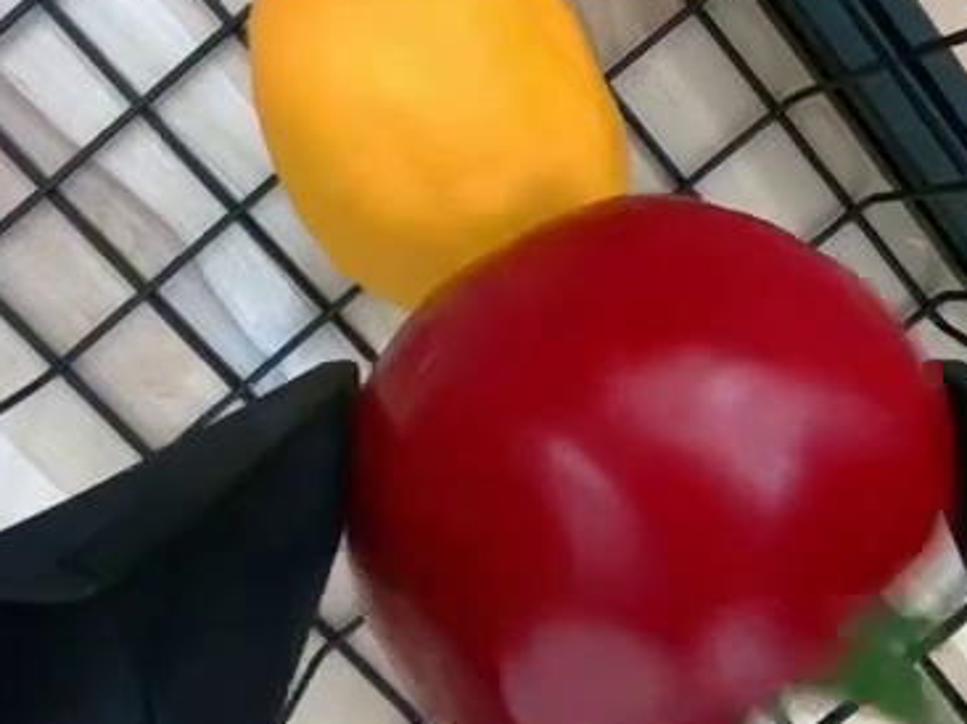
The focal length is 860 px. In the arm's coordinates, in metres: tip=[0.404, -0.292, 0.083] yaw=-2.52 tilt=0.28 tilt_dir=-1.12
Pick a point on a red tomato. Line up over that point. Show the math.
Red tomato: pixel (656, 442)
Spot straight below the gripper: (660, 405)
Gap right in the picture ~ -0.005 m
Gap up in the picture ~ 0.005 m, after correcting for the viewing angle (in raw pixels, the point is below the landing spot)
Picture right, in the arm's axes = (cos(yaw), sin(yaw)) = (cos(-2.52), sin(-2.52)) = (-0.813, -0.582)
Picture up, in the arm's axes = (-sin(yaw), cos(yaw)) = (0.582, -0.813)
Move = gap right * picture right + gap up * picture up = -0.005 * (-0.813, -0.582) + 0.005 * (0.582, -0.813) = (0.007, -0.001) m
Goal = tip + move = (0.404, -0.292) + (0.007, -0.001) = (0.411, -0.293) m
Distance to move = sqrt(0.007**2 + (-0.001)**2) = 0.007 m
Lined up already (within 0.02 m)? 0.007 < 0.02, so yes
